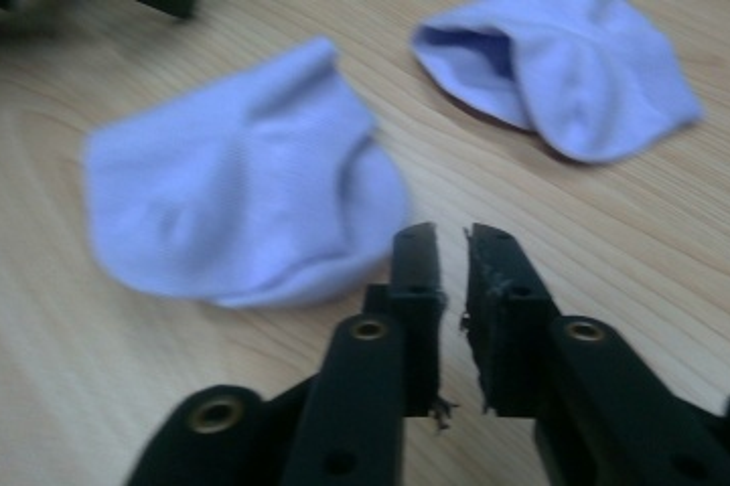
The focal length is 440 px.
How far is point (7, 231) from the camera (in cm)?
15.5
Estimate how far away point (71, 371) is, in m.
0.13
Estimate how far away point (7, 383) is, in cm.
12.9
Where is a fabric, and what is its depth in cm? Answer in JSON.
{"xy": [560, 65], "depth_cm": 15.8}
